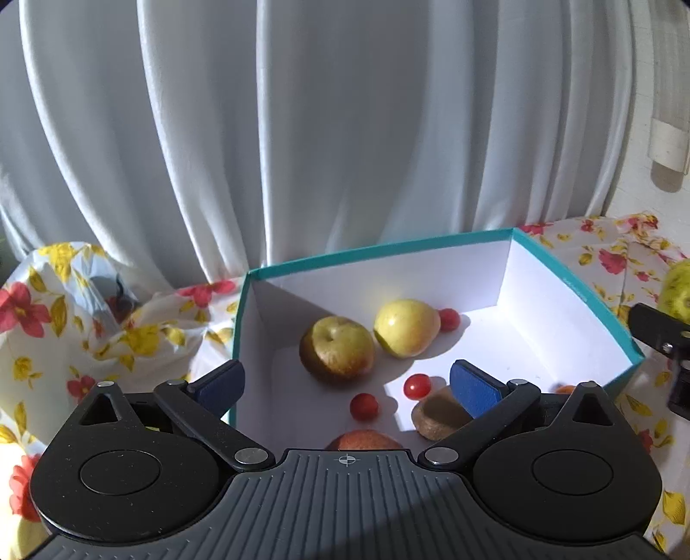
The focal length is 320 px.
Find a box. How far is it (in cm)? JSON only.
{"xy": [533, 322], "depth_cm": 30.9}
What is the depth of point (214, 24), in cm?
25.5
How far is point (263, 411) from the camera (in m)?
0.25
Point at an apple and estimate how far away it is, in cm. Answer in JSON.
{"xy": [406, 325], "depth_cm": 30.3}
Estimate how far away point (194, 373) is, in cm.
33.2
